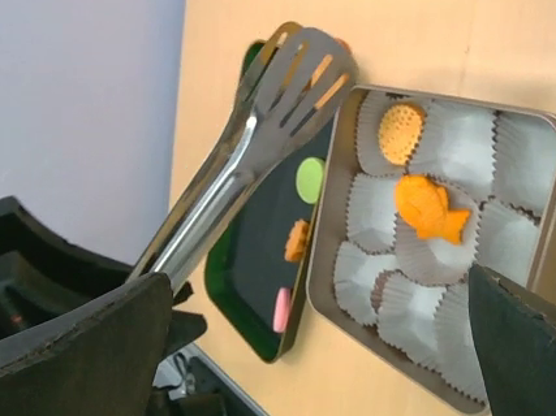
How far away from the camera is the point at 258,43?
55.4 centimetres

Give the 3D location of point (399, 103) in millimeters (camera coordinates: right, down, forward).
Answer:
(92, -80, 385)

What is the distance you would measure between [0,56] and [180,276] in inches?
21.35

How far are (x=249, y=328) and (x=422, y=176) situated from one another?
1.047 feet

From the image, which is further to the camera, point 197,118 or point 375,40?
point 197,118

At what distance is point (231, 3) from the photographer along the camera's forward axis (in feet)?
2.095

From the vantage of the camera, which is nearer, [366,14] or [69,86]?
[366,14]

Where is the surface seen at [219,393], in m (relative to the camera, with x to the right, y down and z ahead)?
(-0.073, 0.235, 0.659)

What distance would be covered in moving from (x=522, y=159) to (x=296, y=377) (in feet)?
1.123

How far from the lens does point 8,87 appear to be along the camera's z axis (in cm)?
70.5

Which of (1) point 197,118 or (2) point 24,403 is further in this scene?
(1) point 197,118

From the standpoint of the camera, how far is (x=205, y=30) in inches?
27.42

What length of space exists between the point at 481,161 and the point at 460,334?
0.118 meters

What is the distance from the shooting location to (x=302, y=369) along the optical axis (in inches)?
20.66

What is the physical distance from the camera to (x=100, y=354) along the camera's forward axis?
0.109 m

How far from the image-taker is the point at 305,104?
27.0 centimetres

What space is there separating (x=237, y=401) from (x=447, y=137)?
1.408 feet

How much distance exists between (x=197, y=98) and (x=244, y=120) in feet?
1.546

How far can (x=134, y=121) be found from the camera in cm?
79.7

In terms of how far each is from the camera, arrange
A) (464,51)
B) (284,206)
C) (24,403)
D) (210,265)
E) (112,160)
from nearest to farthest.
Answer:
1. (24,403)
2. (464,51)
3. (284,206)
4. (210,265)
5. (112,160)

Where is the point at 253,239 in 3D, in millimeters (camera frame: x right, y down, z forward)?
(-27, 37, 600)

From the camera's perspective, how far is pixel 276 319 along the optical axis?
0.521 meters

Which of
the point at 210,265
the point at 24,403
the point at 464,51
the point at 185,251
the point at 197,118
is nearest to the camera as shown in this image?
the point at 24,403
